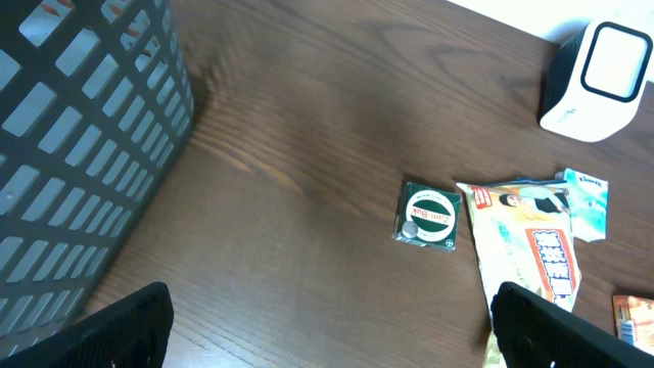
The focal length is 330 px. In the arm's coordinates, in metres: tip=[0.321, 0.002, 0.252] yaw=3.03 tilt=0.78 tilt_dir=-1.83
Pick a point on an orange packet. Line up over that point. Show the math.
Orange packet: at (632, 308)
Going straight down, the gripper lands at: (291, 294)
Error right in the picture ≈ 0.378 m
Error up in the picture ≈ -0.011 m
Picture right, in the arm's axes = (cos(yaw), sin(yaw)) = (cos(3.03), sin(3.03)) = (-0.994, 0.111)
Picture up, in the arm's axes = (-sin(yaw), cos(yaw)) = (-0.111, -0.994)
Move = error right · picture right + error up · picture up = 0.378 · (-0.994, 0.111) + (-0.011) · (-0.111, -0.994) = (-0.375, 0.053) m
Goal = tip + move = (0.321, 0.002) + (-0.375, 0.053) = (-0.054, 0.055) m
Length of the move = √((-0.375)² + 0.053²) = 0.379 m
Lined up already (within 0.02 m)? 0.379 ≥ 0.02, so no
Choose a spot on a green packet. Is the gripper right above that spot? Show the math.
Green packet: at (427, 205)
Going straight down, the gripper lands at: (291, 294)
Error right in the picture ≈ 0.141 m
Error up in the picture ≈ 0.093 m
Picture right, in the arm's axes = (cos(yaw), sin(yaw)) = (cos(3.03), sin(3.03)) = (-0.994, 0.111)
Picture up, in the arm's axes = (-sin(yaw), cos(yaw)) = (-0.111, -0.994)
Move = error right · picture right + error up · picture up = 0.141 · (-0.994, 0.111) + 0.093 · (-0.111, -0.994) = (-0.150, -0.077) m
Goal = tip + move = (0.321, 0.002) + (-0.150, -0.077) = (0.171, -0.075) m
Length of the move = √((-0.150)² + (-0.077)²) = 0.169 m
Lined up (within 0.02 m)? 0.169 ≥ 0.02, so no
